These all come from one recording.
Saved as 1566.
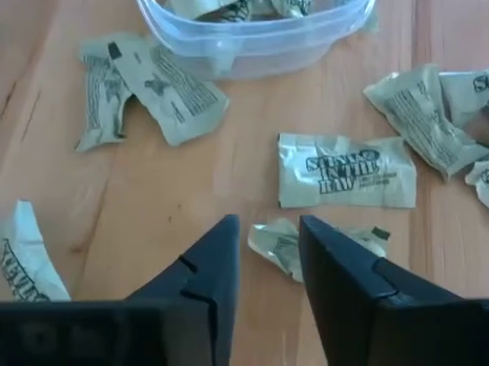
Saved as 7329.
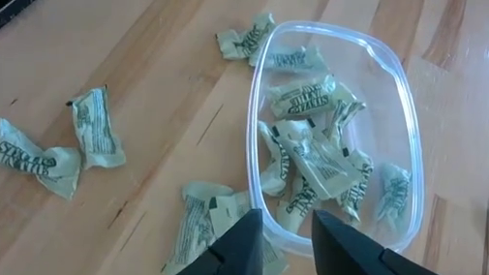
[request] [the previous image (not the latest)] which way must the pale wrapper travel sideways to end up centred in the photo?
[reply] right
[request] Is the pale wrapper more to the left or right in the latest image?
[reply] left
